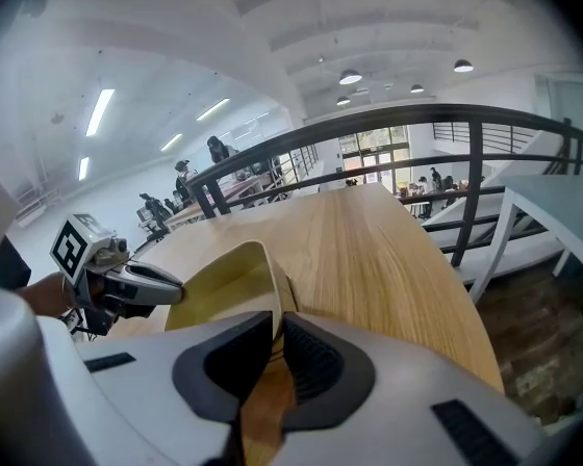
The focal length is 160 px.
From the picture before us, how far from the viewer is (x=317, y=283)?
24.0cm

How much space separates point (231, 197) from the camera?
4.403 ft

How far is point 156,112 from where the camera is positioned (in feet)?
9.350

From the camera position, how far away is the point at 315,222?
420mm

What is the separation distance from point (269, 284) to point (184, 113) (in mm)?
6149

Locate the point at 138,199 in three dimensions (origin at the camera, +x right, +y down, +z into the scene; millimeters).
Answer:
(-5263, -1212, 3997)

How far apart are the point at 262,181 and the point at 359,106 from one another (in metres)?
6.267

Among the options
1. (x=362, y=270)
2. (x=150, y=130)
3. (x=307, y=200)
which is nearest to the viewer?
(x=362, y=270)

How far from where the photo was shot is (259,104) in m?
4.076

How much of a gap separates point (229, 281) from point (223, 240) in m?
0.367

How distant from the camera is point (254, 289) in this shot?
0.159m

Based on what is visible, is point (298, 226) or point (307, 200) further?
point (307, 200)

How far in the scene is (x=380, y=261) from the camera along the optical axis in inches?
9.37

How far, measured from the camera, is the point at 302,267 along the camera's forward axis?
282 mm

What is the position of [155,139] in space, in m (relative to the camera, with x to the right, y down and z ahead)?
(-4.734, -3.359, 3.929)

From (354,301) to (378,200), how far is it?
1.121 feet

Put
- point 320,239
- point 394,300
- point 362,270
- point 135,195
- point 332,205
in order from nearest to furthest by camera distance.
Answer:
1. point 394,300
2. point 362,270
3. point 320,239
4. point 332,205
5. point 135,195

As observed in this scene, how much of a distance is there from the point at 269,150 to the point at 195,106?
5.324m

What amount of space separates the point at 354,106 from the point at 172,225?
24.906ft

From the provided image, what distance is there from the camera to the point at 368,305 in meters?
0.182

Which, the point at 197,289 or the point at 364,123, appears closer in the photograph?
the point at 197,289

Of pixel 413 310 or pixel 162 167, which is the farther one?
pixel 162 167

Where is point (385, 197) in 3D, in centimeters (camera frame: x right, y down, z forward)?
(28.3, -10.7, 43.2)
